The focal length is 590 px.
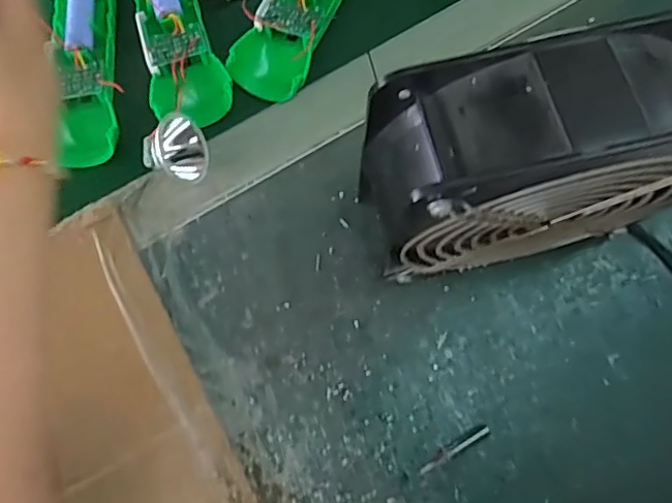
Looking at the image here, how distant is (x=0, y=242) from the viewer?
0.216 m

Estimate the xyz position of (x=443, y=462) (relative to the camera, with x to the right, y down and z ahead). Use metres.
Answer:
(0.052, 0.106, 0.327)

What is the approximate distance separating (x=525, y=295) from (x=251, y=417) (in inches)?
6.53

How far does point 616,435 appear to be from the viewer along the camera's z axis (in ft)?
1.092

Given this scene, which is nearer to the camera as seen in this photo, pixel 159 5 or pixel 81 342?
pixel 81 342

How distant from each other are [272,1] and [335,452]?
0.272 metres

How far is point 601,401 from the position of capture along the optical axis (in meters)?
0.337

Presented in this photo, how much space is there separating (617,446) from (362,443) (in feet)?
0.425

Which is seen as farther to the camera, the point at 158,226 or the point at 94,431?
the point at 158,226

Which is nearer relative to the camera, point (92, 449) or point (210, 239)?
point (92, 449)

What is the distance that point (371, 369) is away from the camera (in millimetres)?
338

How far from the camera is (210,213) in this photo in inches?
14.00

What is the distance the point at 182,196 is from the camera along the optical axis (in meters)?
0.356

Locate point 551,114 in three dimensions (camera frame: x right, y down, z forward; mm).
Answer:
(75, -50, 214)

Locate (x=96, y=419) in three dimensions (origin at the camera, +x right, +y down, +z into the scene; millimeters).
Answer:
(-129, 88, 320)

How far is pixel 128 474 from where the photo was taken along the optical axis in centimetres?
31.5

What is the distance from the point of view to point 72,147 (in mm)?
353

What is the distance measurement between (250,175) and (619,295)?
0.221m

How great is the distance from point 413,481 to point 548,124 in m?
0.199

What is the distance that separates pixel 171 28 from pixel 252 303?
0.183 meters

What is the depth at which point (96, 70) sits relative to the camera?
356 mm
